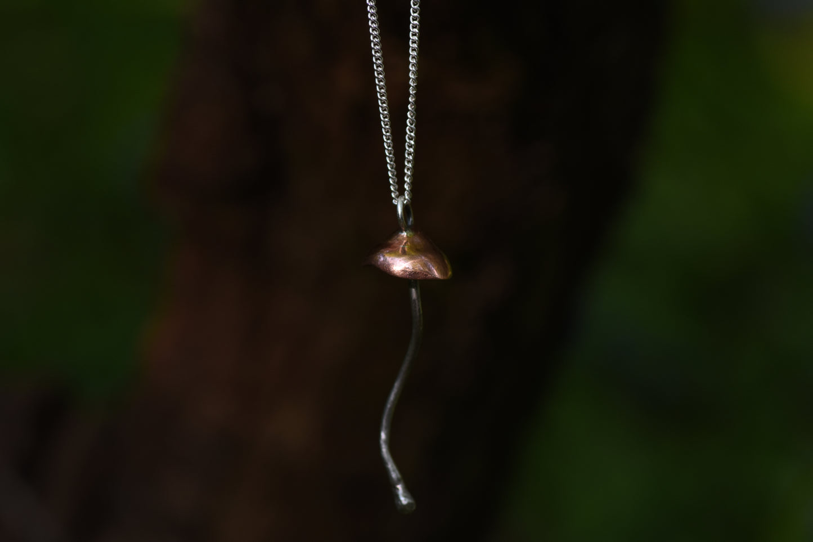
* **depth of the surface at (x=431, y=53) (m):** 0.167
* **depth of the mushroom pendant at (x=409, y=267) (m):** 0.141
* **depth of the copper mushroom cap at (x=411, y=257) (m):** 0.142
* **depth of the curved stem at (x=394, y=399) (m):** 0.154
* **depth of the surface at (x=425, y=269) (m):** 0.141
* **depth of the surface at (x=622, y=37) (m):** 0.181
